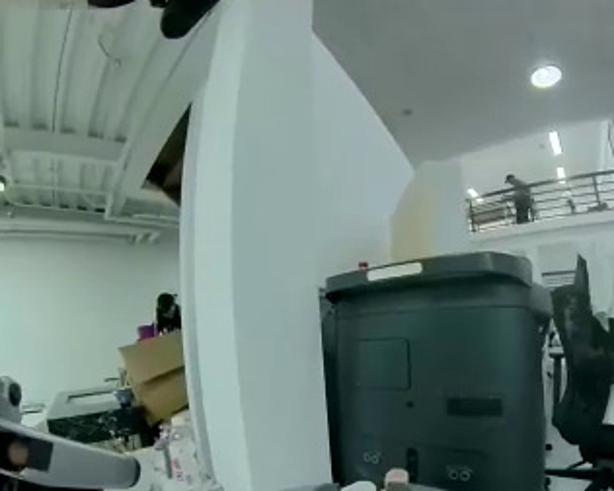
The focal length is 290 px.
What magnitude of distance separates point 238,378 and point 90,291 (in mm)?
3728

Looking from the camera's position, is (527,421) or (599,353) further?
(599,353)

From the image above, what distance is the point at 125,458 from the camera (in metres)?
0.154

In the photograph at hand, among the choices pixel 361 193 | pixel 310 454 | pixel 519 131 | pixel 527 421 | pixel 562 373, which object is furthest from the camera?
pixel 519 131

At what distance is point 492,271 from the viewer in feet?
1.661

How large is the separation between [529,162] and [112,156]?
6.511m

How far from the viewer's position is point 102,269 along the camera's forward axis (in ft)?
11.368

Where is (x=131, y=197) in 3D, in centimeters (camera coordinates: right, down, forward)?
(-181.2, -56.4, 304.6)

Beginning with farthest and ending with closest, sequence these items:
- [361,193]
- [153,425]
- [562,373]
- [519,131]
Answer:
[519,131] > [361,193] > [153,425] > [562,373]

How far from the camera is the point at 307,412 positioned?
61.9 cm

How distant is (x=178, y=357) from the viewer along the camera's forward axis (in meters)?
1.602

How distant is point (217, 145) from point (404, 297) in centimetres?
58.5

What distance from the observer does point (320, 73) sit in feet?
7.949

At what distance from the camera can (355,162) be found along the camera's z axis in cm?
243.1

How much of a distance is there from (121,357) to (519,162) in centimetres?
679.6

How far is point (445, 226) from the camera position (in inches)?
63.51

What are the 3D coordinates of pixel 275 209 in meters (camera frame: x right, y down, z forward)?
(-0.072, -0.084, 0.716)

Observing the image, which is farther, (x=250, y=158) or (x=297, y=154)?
(x=297, y=154)

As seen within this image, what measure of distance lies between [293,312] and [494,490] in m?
0.610

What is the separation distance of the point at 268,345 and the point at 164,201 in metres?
3.154

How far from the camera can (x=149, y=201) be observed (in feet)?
10.724

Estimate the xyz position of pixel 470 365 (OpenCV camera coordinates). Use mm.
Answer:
(333, 232, 504)

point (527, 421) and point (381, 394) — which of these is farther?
point (381, 394)
